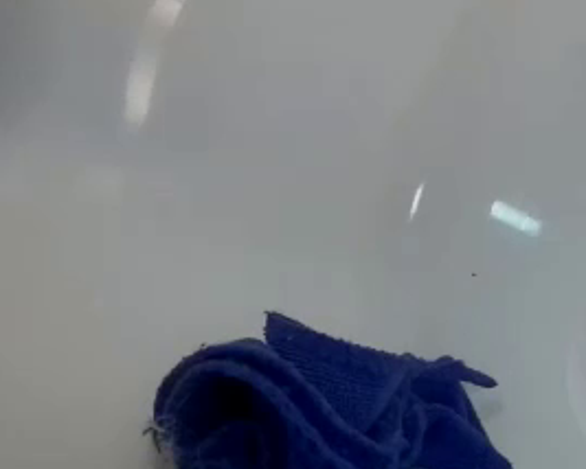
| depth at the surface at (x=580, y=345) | 115mm. |
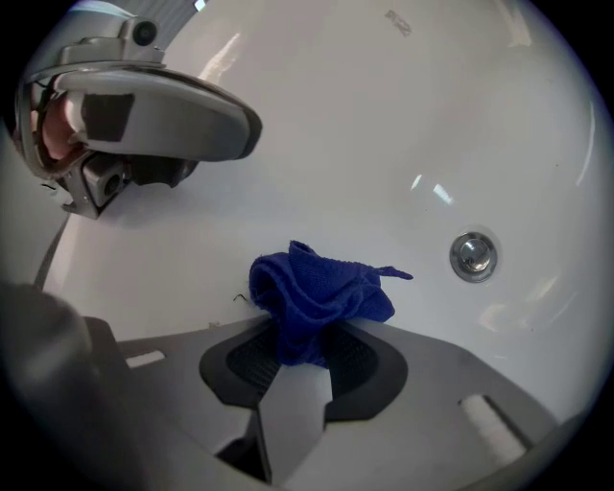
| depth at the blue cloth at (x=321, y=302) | 82mm. |
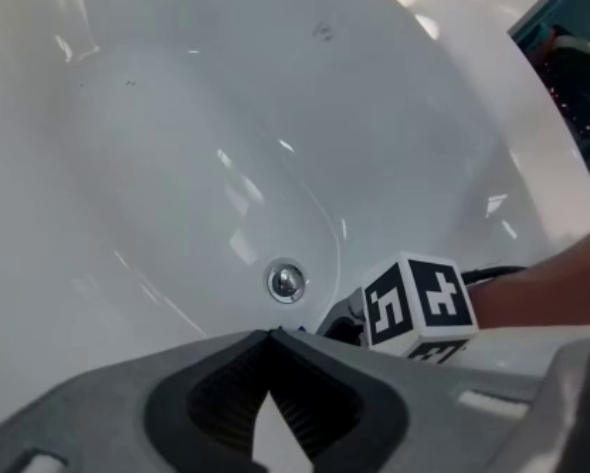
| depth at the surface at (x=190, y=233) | 330mm. |
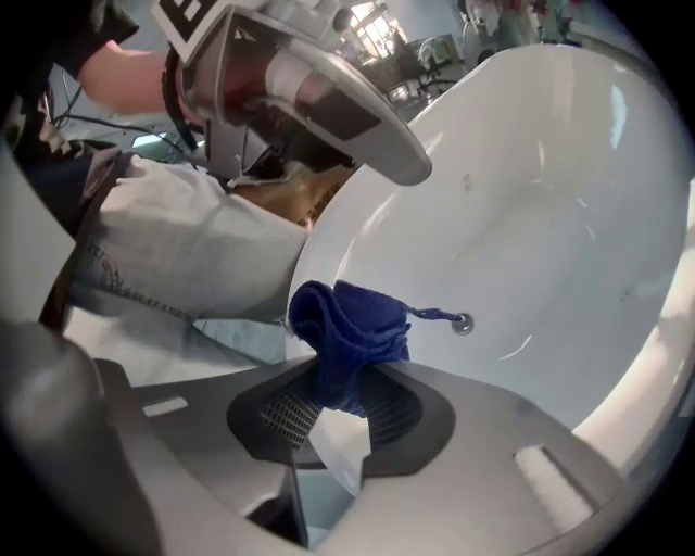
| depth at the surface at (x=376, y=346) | 85mm. |
